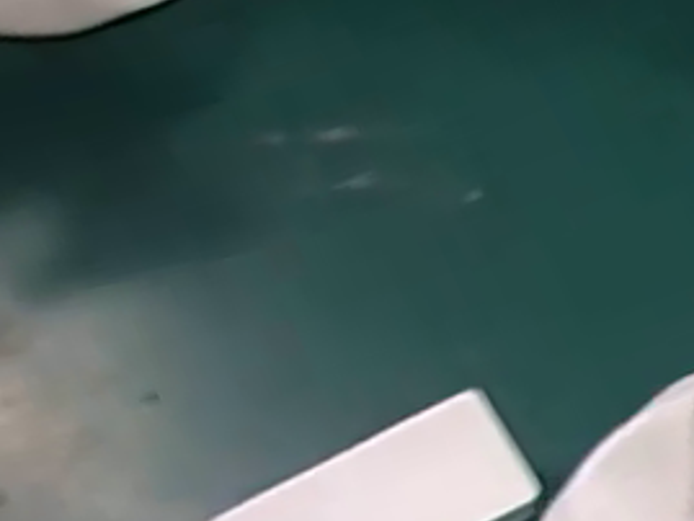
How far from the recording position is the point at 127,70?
543 millimetres

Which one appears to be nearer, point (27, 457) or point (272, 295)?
point (27, 457)

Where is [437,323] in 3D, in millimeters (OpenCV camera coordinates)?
(33, 23, 548)

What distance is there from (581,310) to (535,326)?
0.02 m

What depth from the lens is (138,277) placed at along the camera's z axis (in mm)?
520

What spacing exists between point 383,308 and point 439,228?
0.04m

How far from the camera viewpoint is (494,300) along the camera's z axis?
21.30 inches

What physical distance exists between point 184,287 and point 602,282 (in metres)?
0.15

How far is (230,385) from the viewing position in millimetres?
560

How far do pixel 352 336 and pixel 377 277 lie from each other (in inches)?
1.20

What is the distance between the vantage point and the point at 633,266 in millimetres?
539

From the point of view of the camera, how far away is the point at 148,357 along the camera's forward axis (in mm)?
545

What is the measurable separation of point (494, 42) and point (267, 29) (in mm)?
89

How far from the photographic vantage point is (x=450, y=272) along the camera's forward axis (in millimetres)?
531

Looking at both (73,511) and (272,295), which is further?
(272,295)

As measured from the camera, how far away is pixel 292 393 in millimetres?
566

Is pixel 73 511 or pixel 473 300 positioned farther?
pixel 473 300

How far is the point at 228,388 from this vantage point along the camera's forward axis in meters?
0.56

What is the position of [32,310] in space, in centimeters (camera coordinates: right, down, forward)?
(-10.7, 1.7, 51.8)

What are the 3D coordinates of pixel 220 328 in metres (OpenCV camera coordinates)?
(-0.045, 0.025, 0.541)

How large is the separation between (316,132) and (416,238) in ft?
0.17
